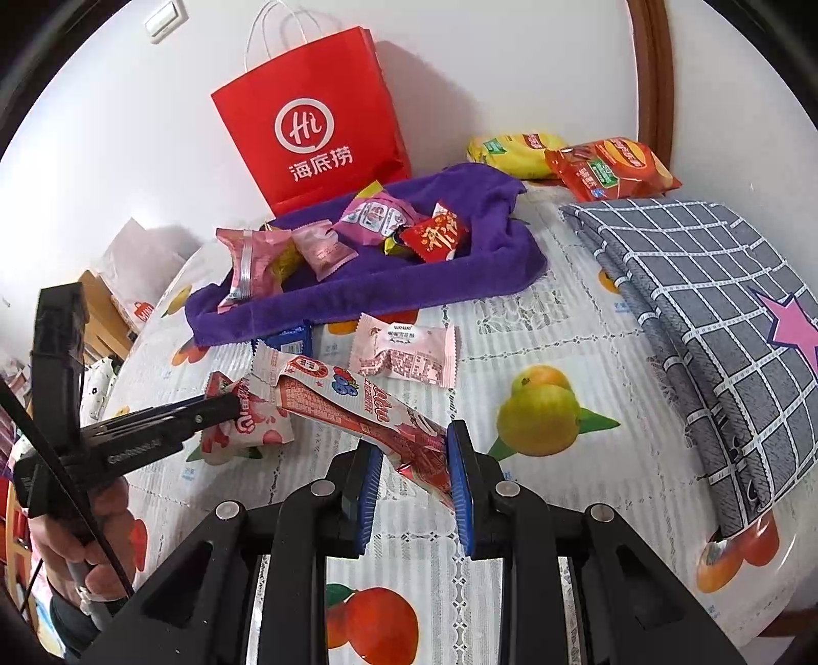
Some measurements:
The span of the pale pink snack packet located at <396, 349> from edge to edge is four centimetres.
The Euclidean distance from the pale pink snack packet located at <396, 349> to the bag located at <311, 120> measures thirty-five centimetres.
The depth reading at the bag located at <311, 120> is thirty-two centimetres.
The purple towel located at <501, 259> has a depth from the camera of twenty-three centimetres.
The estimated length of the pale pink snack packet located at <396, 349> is eight centimetres.
